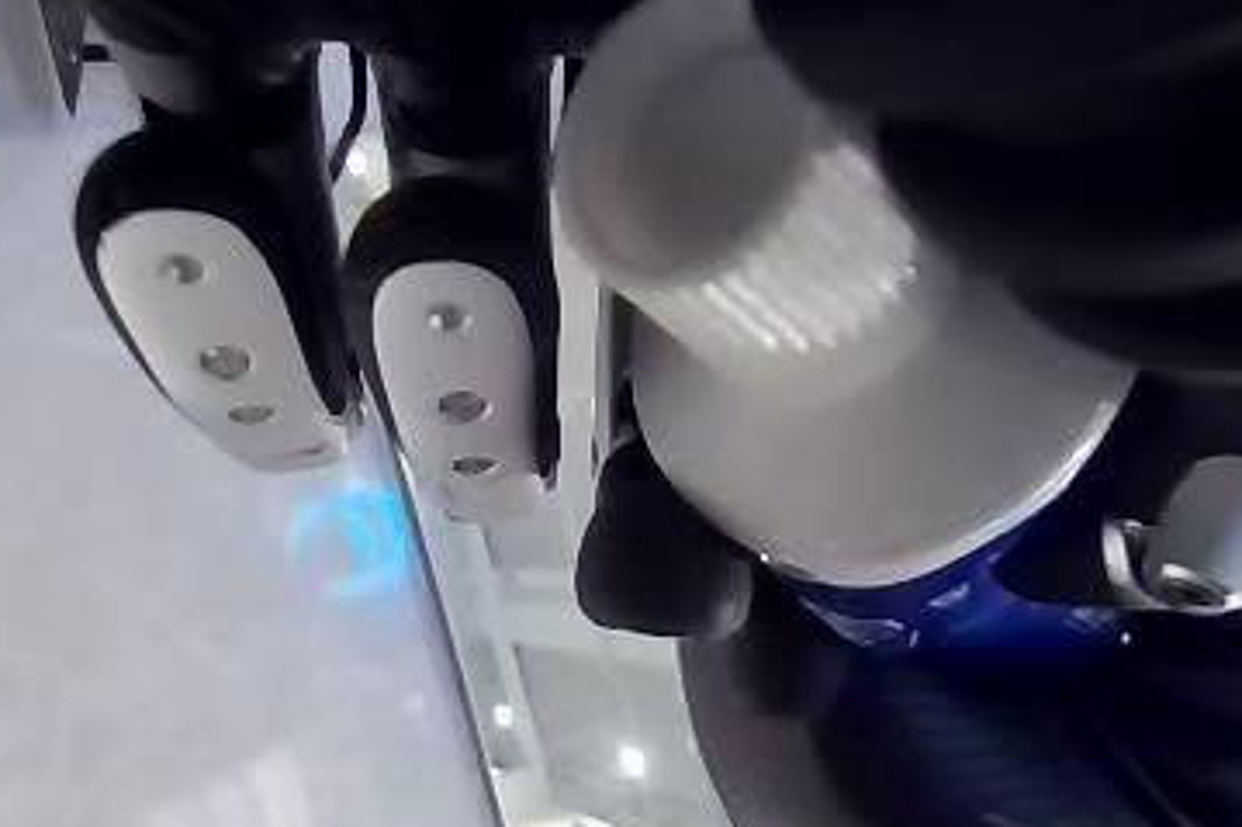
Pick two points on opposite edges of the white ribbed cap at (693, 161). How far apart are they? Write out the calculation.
True span ≈ 3.0 cm
Edge pixels: (604, 39), (857, 385)
Span in pixels = √((857 − 604)² + (385 − 39)²) = 429 px
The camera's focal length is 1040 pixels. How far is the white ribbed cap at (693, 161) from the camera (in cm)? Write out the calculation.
Depth = focal length × true span / span in pixels = 1040 × 3.0 / 429 = 7.3 cm
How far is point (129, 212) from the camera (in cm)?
8.6
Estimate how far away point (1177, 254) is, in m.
0.053
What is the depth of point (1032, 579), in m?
0.114
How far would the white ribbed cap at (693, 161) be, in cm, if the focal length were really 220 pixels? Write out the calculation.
Depth = focal length × true span / span in pixels = 220 × 3.0 / 429 = 1.5 cm
